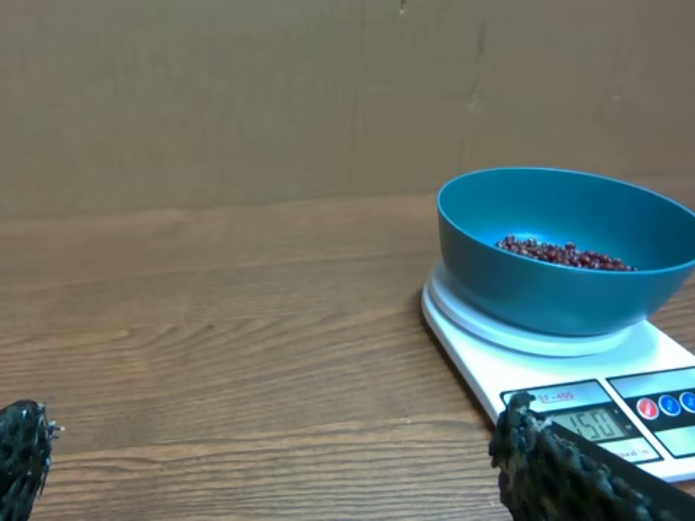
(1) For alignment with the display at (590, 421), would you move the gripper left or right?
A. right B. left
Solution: A. right
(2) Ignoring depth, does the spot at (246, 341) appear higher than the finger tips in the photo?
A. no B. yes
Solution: B. yes
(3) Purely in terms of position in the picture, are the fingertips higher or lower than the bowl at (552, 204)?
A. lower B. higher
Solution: A. lower
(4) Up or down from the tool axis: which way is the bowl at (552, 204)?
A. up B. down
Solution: B. down
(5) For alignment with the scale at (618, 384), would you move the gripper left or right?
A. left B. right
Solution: B. right
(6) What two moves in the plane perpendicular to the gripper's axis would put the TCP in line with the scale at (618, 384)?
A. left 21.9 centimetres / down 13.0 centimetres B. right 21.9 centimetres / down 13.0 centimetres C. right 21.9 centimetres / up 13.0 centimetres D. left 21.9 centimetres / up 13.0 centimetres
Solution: B. right 21.9 centimetres / down 13.0 centimetres
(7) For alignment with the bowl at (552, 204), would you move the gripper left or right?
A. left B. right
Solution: B. right
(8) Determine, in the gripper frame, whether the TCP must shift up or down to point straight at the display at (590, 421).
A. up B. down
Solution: B. down
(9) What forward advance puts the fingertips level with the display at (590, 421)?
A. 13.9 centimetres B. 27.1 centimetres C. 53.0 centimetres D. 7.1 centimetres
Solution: A. 13.9 centimetres
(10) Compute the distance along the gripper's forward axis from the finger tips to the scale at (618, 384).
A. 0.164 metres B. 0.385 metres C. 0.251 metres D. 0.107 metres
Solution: A. 0.164 metres
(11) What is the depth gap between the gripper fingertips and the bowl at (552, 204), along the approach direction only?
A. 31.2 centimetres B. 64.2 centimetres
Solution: A. 31.2 centimetres
